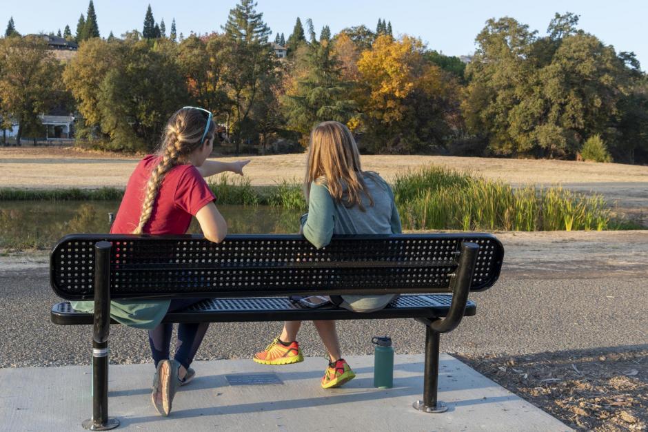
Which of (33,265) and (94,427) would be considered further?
(33,265)

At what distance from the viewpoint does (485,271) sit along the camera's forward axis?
155 inches

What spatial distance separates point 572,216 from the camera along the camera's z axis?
50.8 feet

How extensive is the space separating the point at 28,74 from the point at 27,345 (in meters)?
63.0

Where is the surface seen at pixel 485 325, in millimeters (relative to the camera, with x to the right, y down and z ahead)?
(1355, 919, 6043)

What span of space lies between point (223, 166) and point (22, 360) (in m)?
1.86

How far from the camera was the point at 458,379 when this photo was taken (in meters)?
4.45

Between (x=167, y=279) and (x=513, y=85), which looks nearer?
(x=167, y=279)

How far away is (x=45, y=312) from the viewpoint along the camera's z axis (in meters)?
6.06

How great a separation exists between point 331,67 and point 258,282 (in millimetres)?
60275

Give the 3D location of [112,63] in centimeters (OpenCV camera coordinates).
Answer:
(-1712, -1240, 5841)

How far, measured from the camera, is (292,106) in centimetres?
6116

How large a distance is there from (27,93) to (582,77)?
46.0 m

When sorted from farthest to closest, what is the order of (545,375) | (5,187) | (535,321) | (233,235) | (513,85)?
1. (513,85)
2. (5,187)
3. (535,321)
4. (545,375)
5. (233,235)

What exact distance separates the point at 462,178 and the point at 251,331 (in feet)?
46.0

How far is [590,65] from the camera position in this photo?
182 feet

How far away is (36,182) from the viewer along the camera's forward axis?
1107 inches

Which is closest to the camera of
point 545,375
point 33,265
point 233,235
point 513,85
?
point 233,235

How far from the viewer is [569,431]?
3713 mm

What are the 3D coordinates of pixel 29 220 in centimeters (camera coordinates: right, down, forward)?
(-721, 12, 1767)

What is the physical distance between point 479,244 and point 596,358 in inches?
77.5

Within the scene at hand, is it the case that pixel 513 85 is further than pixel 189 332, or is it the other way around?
pixel 513 85

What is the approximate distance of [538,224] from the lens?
15539mm
